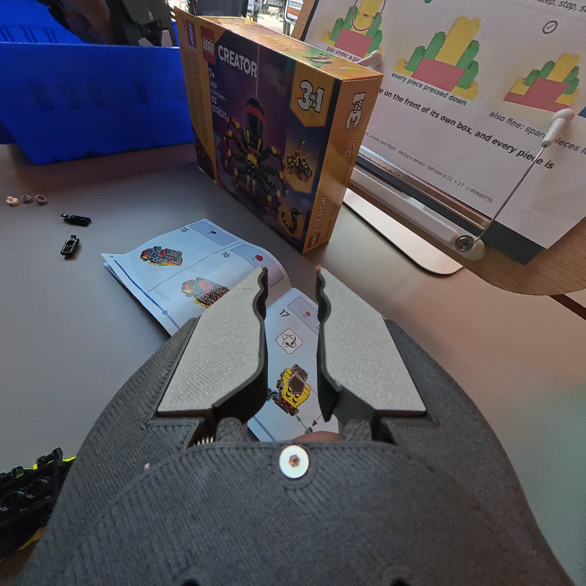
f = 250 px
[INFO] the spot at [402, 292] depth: 0.24 m.
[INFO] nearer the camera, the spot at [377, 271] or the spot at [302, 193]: The spot at [302, 193].
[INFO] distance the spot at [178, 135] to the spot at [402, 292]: 0.36 m.
